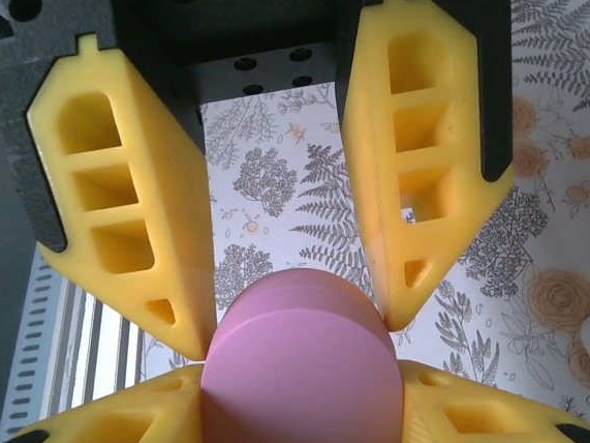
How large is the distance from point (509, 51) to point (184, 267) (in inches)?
2.87

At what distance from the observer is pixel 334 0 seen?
0.098 meters

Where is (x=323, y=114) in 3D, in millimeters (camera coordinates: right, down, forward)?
(26, -98, 371)

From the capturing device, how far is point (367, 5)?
0.068 metres

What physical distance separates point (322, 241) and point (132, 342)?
0.177m

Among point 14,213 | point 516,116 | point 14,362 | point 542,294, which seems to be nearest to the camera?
point 542,294

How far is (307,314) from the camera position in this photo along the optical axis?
72mm

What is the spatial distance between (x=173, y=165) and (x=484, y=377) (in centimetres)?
24.3

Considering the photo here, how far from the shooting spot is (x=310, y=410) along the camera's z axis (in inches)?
2.94

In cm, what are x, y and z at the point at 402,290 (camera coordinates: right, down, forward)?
(2.1, 1.4, 8.0)

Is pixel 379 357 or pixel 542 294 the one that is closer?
pixel 379 357

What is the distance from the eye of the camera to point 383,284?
82 mm

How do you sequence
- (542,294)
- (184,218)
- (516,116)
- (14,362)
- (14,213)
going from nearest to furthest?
(184,218)
(542,294)
(516,116)
(14,362)
(14,213)

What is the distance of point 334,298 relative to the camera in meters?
0.077

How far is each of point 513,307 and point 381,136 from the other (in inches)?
9.35

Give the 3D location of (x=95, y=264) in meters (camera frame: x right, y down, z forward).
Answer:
(-0.038, 0.008, 0.077)

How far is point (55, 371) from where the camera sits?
1.108 feet

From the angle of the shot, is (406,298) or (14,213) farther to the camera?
(14,213)

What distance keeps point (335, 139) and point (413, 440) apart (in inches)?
12.05

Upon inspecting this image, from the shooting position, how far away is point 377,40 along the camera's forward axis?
0.070 metres

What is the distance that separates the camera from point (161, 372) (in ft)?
1.021

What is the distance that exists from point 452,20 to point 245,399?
3.03 inches

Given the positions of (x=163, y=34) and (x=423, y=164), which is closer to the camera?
(x=423, y=164)
